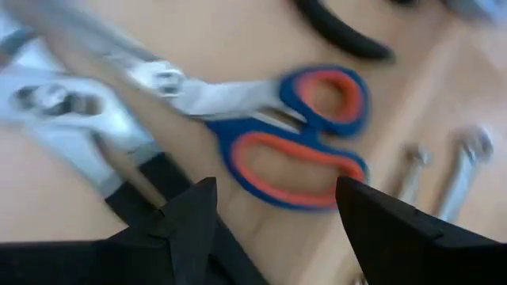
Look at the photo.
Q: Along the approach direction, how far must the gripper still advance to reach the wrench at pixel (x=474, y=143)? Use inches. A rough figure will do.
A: 3 in in the pointing direction.
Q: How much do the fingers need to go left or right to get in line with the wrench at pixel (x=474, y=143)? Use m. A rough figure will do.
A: About 0.15 m to the right, I think.
